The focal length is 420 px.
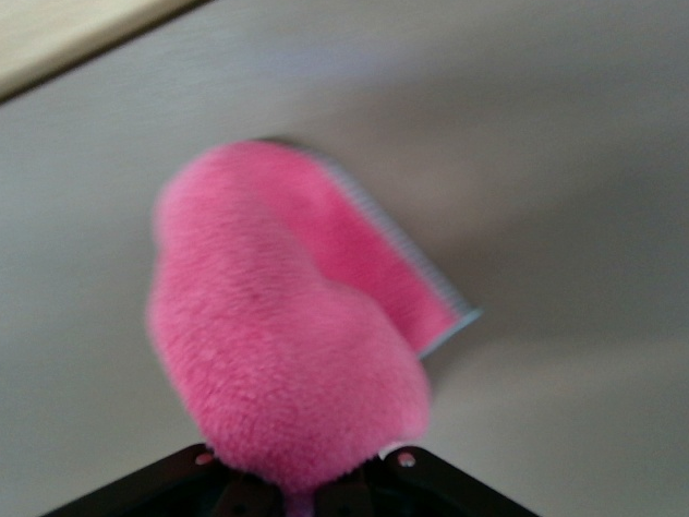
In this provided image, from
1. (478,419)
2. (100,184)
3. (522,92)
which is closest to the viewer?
(522,92)

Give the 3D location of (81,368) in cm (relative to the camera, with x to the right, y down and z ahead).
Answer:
(-13.6, 5.7, 21.7)

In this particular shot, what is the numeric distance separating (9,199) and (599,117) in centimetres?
24.1

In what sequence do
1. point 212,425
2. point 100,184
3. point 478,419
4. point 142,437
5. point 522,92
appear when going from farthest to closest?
point 142,437, point 478,419, point 100,184, point 522,92, point 212,425

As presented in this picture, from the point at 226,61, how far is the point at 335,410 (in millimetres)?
127

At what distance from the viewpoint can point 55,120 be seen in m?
0.167

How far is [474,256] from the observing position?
0.583ft

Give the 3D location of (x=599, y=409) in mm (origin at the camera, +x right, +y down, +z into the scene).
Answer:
(125, 74, 204)

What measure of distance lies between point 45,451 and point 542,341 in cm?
27.9

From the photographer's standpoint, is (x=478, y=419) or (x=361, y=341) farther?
(x=478, y=419)

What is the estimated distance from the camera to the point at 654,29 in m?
0.140

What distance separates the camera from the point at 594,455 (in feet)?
0.709

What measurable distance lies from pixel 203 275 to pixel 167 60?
8.9 centimetres

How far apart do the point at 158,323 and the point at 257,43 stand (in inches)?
4.05

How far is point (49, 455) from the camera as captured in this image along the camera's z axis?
0.803ft

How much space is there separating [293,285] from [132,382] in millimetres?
147

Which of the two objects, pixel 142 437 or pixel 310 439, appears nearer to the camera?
pixel 310 439

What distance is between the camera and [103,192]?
178mm

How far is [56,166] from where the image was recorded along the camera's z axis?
6.89 inches

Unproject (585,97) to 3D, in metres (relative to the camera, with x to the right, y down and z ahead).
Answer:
(0.087, -0.058, 0.150)

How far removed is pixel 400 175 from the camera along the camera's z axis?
0.545ft

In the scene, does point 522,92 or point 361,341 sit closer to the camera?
point 361,341

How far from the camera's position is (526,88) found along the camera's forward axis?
150 millimetres
